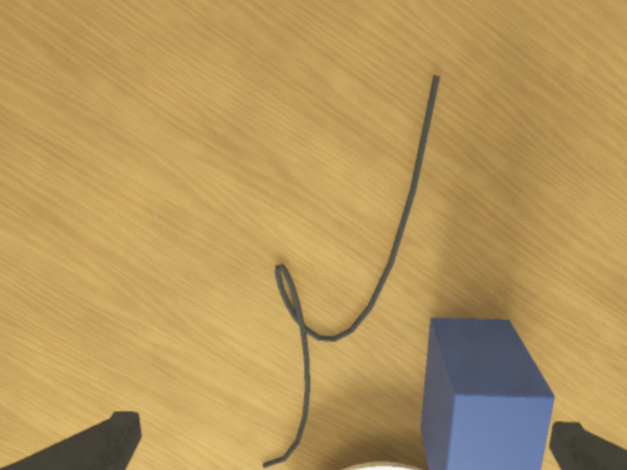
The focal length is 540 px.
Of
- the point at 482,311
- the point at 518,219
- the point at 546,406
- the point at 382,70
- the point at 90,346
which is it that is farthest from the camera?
the point at 90,346

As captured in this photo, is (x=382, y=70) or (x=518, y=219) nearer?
(x=382, y=70)

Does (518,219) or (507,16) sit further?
(518,219)

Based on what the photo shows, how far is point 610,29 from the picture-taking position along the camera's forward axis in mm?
337

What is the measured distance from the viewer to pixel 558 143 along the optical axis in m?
0.36

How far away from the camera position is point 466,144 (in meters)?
0.37

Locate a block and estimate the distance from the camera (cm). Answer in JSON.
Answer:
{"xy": [483, 400], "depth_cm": 32.5}

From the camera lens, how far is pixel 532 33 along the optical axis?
0.34 metres

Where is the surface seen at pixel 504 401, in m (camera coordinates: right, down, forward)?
(0.116, 0.100, 0.324)

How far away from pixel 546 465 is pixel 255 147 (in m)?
0.36

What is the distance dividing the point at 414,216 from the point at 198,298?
17.6 centimetres

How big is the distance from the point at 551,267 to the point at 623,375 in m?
0.12

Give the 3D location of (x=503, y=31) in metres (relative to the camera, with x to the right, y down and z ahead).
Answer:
(0.120, -0.128, 0.340)

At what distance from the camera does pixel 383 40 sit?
0.34m

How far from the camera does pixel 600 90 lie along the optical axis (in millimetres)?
350

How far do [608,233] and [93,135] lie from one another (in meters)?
0.37

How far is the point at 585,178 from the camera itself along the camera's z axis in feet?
1.21

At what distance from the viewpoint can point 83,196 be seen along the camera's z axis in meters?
0.39
